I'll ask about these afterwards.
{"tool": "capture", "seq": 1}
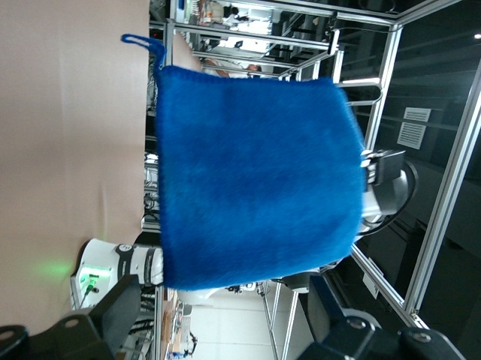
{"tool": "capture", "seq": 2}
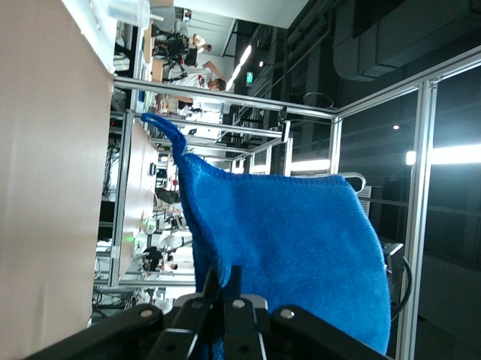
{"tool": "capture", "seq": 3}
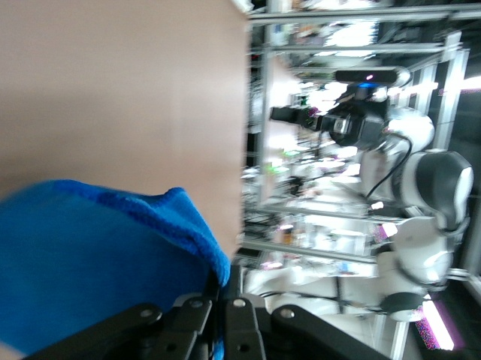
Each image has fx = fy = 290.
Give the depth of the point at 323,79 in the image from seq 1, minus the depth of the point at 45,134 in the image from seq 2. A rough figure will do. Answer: -510 mm
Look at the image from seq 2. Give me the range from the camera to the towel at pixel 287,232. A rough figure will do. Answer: approximately 179 mm
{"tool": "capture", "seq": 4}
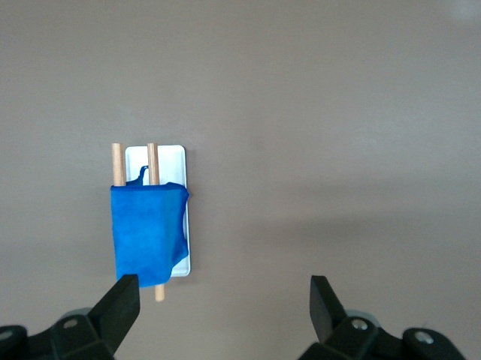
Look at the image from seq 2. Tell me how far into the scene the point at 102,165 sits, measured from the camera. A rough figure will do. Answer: approximately 1290 mm
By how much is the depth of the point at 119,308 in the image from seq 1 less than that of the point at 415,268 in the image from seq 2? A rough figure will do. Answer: 852 mm
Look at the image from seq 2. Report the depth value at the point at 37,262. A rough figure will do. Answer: approximately 761 mm
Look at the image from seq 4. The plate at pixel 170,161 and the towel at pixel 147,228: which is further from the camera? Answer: the plate
